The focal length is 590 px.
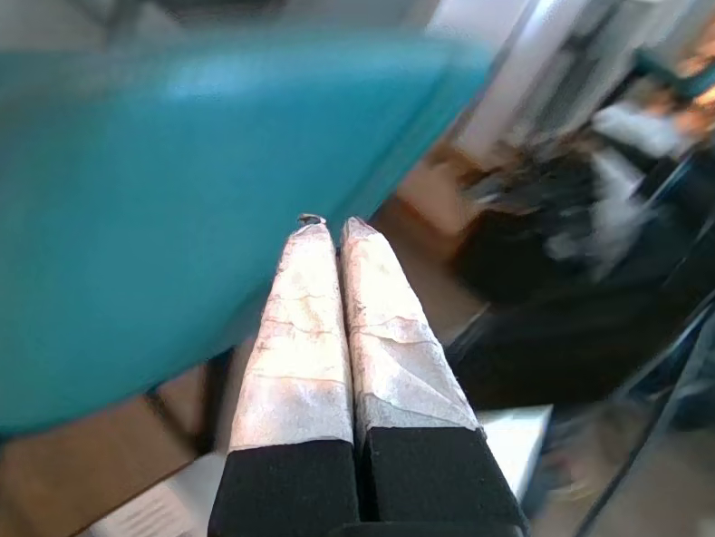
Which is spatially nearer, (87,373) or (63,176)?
(63,176)

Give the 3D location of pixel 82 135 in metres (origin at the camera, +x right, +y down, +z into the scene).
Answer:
(-0.099, -0.048, 0.202)

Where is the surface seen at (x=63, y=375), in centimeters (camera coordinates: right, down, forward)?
(-16.4, 6.0, 31.1)

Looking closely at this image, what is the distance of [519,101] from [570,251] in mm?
672

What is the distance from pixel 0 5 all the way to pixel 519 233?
2008 mm

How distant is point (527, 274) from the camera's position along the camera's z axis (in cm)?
176.0

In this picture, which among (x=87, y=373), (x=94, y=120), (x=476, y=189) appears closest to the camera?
(x=94, y=120)

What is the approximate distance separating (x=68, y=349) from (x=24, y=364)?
0.023 m

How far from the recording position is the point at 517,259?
5.805 feet

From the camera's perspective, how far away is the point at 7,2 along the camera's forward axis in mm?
2067

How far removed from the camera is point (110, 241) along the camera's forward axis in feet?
0.827

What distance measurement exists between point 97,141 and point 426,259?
5.772 ft

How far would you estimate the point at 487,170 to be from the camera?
212.3 centimetres

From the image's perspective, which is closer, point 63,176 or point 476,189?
point 63,176

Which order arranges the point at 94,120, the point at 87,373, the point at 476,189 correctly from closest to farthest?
the point at 94,120 → the point at 87,373 → the point at 476,189

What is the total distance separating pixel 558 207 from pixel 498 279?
27.0 centimetres

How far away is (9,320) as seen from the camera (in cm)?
25.7

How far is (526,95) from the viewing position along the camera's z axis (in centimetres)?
212.8

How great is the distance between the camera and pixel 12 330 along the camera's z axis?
26.2 cm

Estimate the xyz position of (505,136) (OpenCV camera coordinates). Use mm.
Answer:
(516, -466, 2160)

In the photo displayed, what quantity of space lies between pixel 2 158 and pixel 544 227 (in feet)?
5.619

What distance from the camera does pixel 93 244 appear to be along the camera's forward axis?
24.7 cm
